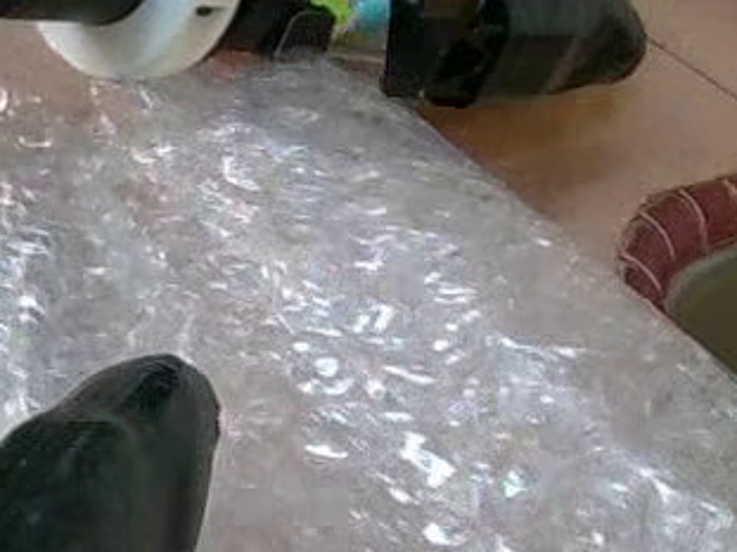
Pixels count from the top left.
Depth-wise, of the spot at (x=323, y=29) and the spot at (x=524, y=356), the nearer is the spot at (x=524, y=356).
The range from the camera to the spot at (x=335, y=233) is 15.0cm.
Checking the spot at (x=72, y=420) against the spot at (x=261, y=233), the farther from the camera turns out to be the spot at (x=261, y=233).
The segment joining the spot at (x=72, y=420) and the spot at (x=524, y=356) has a length of 6.8cm.
A straight line from the spot at (x=356, y=439) to the spot at (x=335, y=233) would be 4.0cm long.
In camera coordinates, the spot at (x=356, y=439) has a depth of 12.1cm.
The estimated depth of the spot at (x=74, y=335) from the camera is 13.7cm.
